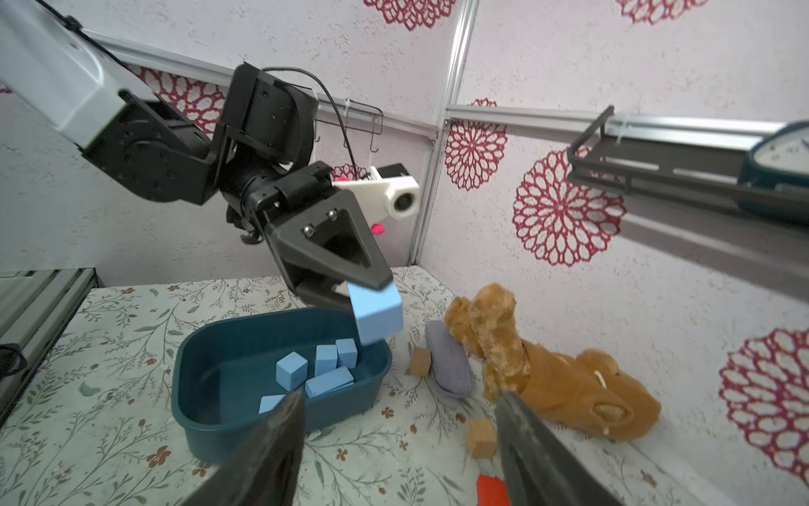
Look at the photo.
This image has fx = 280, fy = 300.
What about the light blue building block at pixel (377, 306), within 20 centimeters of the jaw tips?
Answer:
yep
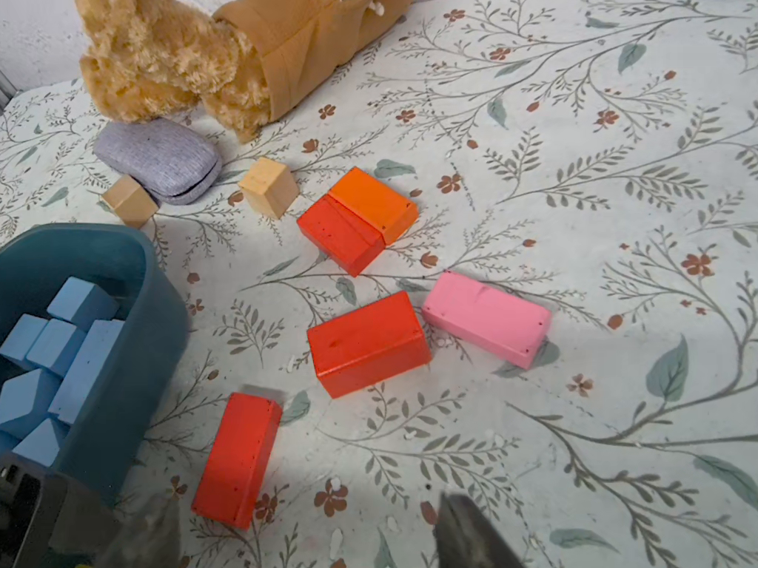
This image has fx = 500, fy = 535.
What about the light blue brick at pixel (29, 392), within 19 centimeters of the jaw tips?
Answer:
nope
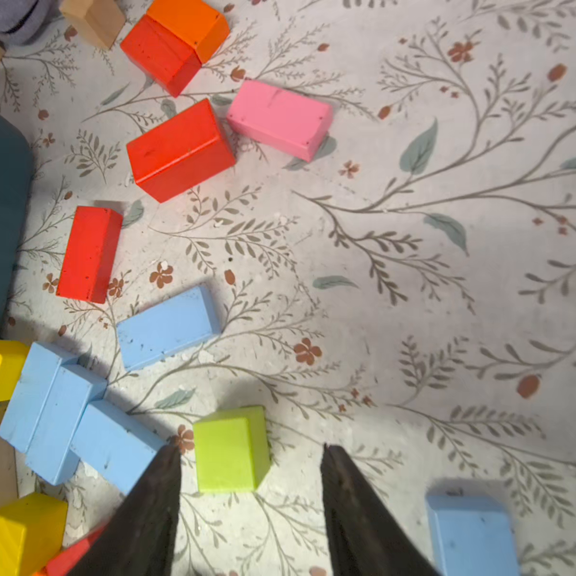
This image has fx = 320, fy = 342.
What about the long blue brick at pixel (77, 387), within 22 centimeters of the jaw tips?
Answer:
yep
